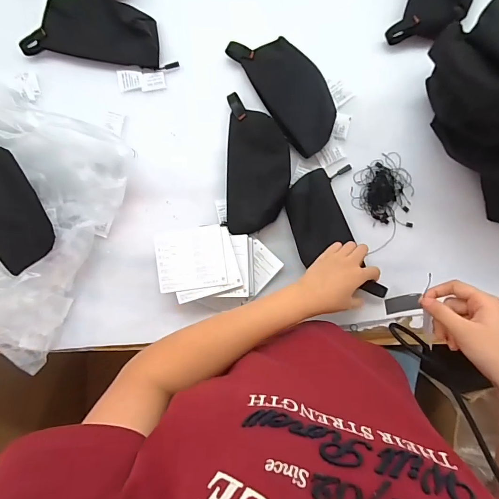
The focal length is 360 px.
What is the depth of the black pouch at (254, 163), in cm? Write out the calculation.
Edge pixels: (234, 92), (234, 234)
True size ≈ 21.9 cm
Size in pixels = 234 − 92 = 142 px
Depth = focal length × true size / size in pixels = 360 × 21.9 / 142 = 55.5 cm
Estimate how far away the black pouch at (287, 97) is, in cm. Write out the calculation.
Edge pixels: (231, 41), (313, 156)
True size ≈ 22.1 cm
Size in pixels = √((313 − 231)² + (156 − 41)²) = 141 px
Depth = focal length × true size / size in pixels = 360 × 22.1 / 141 = 56.4 cm
